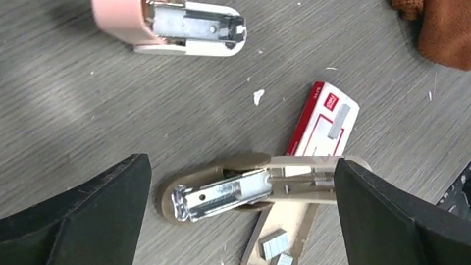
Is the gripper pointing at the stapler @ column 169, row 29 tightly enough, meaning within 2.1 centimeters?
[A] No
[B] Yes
[A] No

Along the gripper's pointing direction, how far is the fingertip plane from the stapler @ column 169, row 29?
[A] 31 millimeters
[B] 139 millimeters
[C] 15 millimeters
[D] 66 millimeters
[D] 66 millimeters

